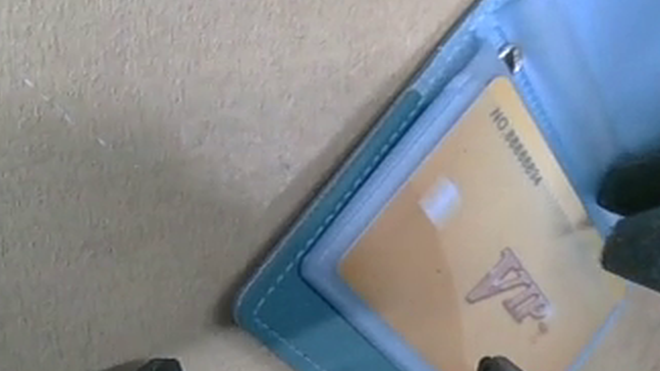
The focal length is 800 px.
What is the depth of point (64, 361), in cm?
14.0
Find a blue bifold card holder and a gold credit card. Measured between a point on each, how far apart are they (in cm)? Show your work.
Blue bifold card holder: at (630, 31), depth ≈ 19.1 cm
Gold credit card: at (475, 263), depth ≈ 18.5 cm
Gap across the image ≈ 6.8 cm
Depth gap = 19.1 - 18.5 = 0.6 cm
Straight-line distance = sqrt(gap across the image^2 + depth gap^2) = sqrt(6.8^2 + 0.6^2) = 6.8 cm
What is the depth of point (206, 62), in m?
0.137
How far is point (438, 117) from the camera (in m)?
0.167
